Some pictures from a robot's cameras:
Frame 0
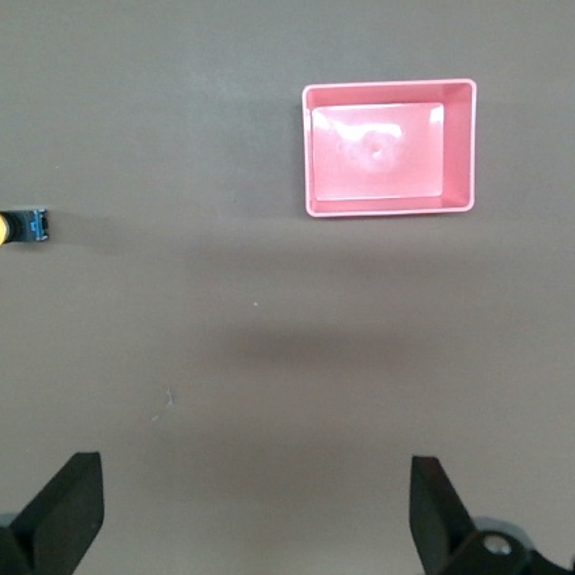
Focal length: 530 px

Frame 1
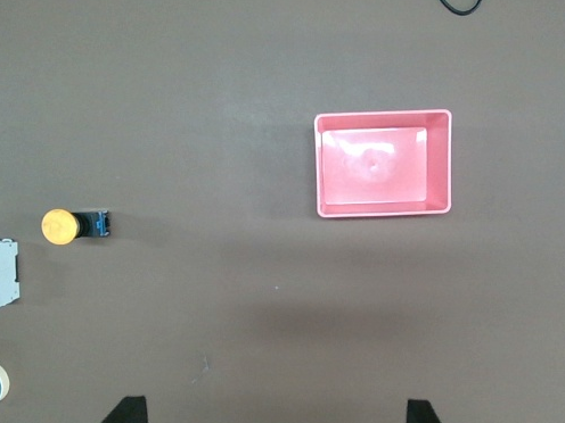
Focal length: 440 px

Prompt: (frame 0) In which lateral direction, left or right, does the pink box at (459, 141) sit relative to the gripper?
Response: right

